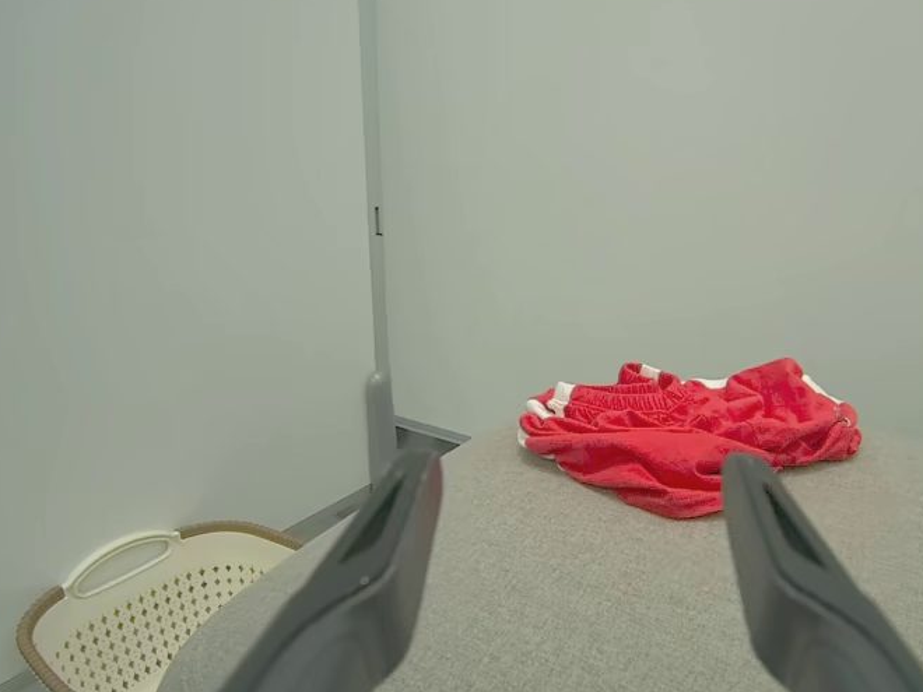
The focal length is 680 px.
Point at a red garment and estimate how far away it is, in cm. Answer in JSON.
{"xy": [638, 436], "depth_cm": 44.0}
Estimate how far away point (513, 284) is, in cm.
106.3
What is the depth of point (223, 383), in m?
0.765
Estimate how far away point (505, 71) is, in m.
0.948
